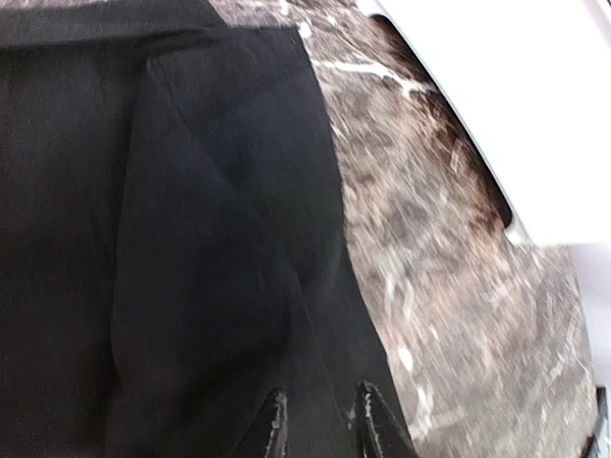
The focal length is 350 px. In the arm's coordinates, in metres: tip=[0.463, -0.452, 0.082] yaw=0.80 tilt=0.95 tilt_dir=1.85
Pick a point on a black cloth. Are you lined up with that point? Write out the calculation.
Black cloth: pixel (202, 224)
Going straight down, the gripper lands at: (256, 383)
Error right in the picture ≈ -0.026 m
Error up in the picture ≈ 0.063 m
Picture right, in the arm's axes = (cos(yaw), sin(yaw)) = (cos(0.80), sin(0.80)) = (0.697, 0.717)
Picture up, in the arm's axes = (-sin(yaw), cos(yaw)) = (-0.717, 0.697)
Move = error right × picture right + error up × picture up = -0.026 × (0.697, 0.717) + 0.063 × (-0.717, 0.697) = (-0.063, 0.025) m
New position = tip + move = (0.463, -0.452) + (-0.063, 0.025) = (0.400, -0.427) m
Distance to move = √((-0.063)² + 0.025²) = 0.068 m
Lined up (within 0.02 m)? 0.068 ≥ 0.02, so no
